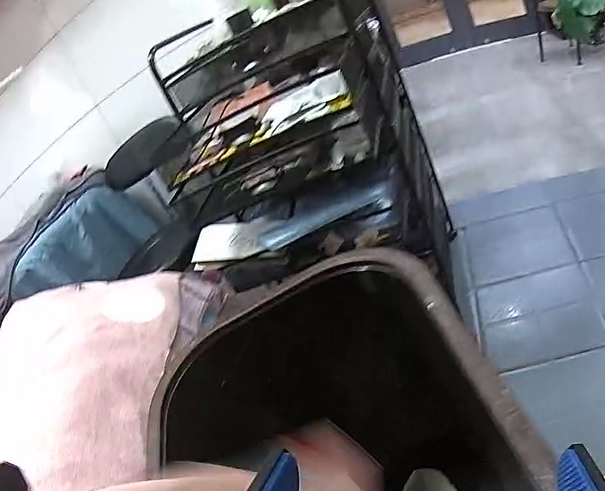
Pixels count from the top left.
**Question:** Compute the depth of pixel (430, 53) in camera coordinates.
(A) 3.94 meters (B) 9.22 meters (C) 6.03 meters
**Answer:** A

**Question:** Compute the depth of pixel (488, 144) in camera coordinates.
(A) 1.15 meters (B) 2.04 meters
**Answer:** B

**Question:** Compute the depth of pixel (97, 445) in camera coordinates.
(A) 0.27 meters (B) 0.55 meters (C) 0.13 meters
**Answer:** A

**Question:** Compute the depth of pixel (116, 458) in camera coordinates.
(A) 0.14 meters (B) 0.27 meters
**Answer:** B

**Question:** Compute the depth of pixel (67, 112) in camera coordinates.
(A) 1.40 meters (B) 2.56 meters
**Answer:** A

**Question:** Compute the depth of pixel (304, 19) in camera coordinates.
(A) 0.48 meters (B) 0.32 meters (C) 0.22 meters (D) 0.70 meters
**Answer:** D

**Question:** Estimate depth: pixel (54, 173).
(A) 1.53 meters (B) 2.44 meters (C) 3.89 meters (D) 0.96 meters
**Answer:** A

